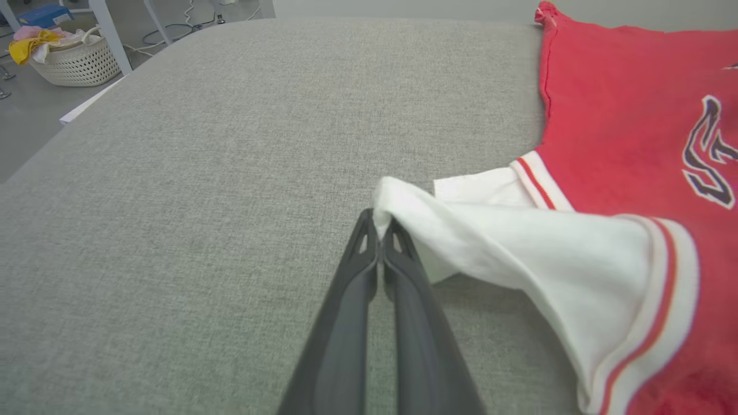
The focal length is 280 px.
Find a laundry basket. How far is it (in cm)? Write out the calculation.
Pixel: (81, 65)
Endpoints: (65, 46), (84, 86)
Span in the image = sqrt((84 - 65)^2 + (86 - 46)^2) = 44 px
True span: about 13.7 cm
Distance = focal length * true span / span in the image = 280 * 13.7 / 44 = 87.2 cm
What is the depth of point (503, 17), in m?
0.52
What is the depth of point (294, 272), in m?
0.14
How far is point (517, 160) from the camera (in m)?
0.16
